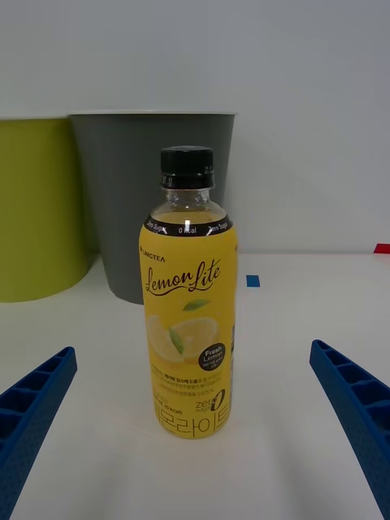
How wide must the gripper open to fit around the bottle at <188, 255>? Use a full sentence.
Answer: The width of the bottle at <188, 255> is 2.3in.
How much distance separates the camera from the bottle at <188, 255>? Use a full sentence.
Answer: From the lens, the bottle at <188, 255> is about 6.9in away.
